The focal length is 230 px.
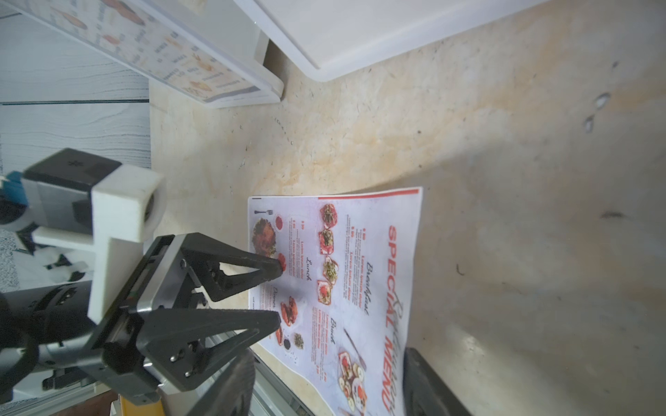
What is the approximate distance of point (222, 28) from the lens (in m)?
0.150

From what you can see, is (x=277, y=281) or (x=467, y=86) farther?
(x=277, y=281)

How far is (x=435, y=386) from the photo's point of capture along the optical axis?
6.9 centimetres

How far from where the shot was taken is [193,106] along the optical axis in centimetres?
33.6

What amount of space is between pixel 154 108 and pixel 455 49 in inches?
23.26

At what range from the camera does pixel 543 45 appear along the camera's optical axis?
8.4cm

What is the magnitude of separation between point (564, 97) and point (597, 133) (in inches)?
0.61

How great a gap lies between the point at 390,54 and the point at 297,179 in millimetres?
100

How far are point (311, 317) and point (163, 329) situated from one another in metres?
0.095

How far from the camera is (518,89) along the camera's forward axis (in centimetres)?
8.9

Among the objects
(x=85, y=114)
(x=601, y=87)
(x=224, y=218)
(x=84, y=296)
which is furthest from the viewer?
(x=85, y=114)

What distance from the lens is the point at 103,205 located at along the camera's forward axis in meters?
0.108

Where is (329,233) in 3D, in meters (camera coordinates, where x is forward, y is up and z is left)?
(0.163, -0.008, 0.000)

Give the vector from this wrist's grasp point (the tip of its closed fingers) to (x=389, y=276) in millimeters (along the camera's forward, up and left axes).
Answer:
(35, 22, -33)

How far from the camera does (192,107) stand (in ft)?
1.105

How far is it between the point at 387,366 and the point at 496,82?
0.458 ft

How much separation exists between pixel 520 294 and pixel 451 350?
40 mm

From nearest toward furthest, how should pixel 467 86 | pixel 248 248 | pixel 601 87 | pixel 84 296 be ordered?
pixel 601 87
pixel 467 86
pixel 84 296
pixel 248 248

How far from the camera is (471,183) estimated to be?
10.2 cm

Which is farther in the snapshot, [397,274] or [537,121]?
[397,274]

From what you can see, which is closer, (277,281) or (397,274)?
(397,274)

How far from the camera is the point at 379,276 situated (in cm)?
13.4

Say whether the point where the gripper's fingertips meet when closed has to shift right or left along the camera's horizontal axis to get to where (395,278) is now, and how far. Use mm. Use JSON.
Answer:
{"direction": "right", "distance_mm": 36}

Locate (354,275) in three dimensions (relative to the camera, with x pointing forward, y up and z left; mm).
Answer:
(148, -33, -16)

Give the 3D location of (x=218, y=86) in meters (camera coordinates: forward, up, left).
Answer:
(0.207, 0.111, 0.098)

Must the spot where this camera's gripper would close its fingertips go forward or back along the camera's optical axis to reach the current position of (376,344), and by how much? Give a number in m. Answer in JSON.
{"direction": "forward", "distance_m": 0.042}

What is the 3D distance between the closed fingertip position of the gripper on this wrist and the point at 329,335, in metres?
0.078
